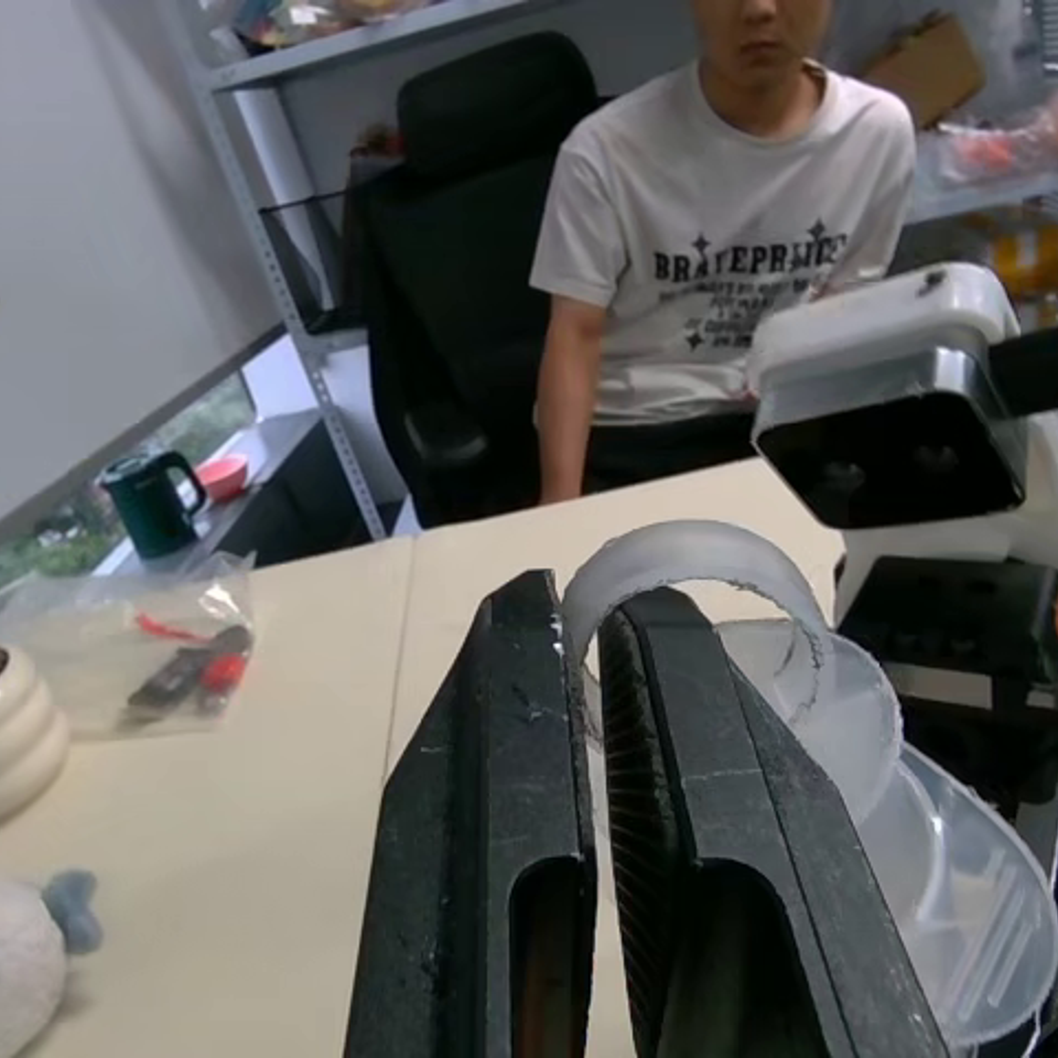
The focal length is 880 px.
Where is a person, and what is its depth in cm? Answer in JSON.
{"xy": [724, 221], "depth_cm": 102.4}
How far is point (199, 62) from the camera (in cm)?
135.5
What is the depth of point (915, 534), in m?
0.18
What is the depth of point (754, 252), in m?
1.04
